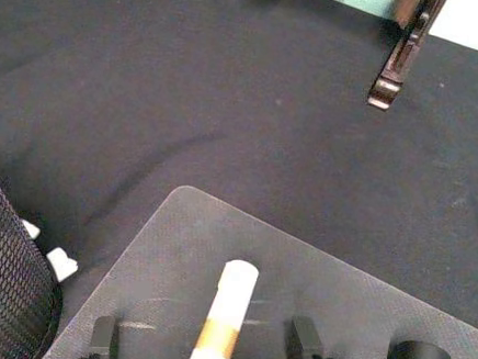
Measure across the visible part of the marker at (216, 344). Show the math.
Physical size ~ 1.4 cm
Endpoints: (199, 338), (231, 351)
Apparent size = sqrt((231 - 199)**2 + (351 - 338)**2) = 35 px
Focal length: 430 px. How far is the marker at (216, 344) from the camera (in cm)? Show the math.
Depth = focal length * physical size / apparent size = 430 * 1.4 / 35 = 17.2 cm
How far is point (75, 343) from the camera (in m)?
0.182
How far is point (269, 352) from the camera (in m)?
0.182
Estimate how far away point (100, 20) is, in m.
0.320
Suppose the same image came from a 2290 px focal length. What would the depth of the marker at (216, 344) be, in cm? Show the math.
Depth = focal length * physical size / apparent size = 2290 * 1.4 / 35 = 91.6 cm
